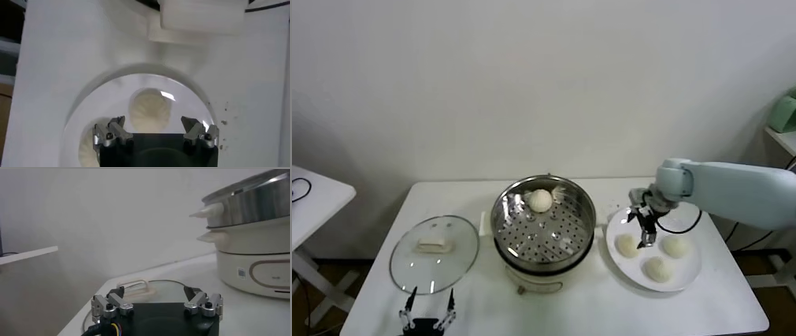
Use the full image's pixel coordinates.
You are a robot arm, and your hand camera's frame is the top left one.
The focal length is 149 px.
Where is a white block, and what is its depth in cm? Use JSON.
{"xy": [201, 16], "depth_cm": 12.5}
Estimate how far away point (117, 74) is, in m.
0.311
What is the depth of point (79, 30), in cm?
30.4
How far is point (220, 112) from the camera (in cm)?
33.6
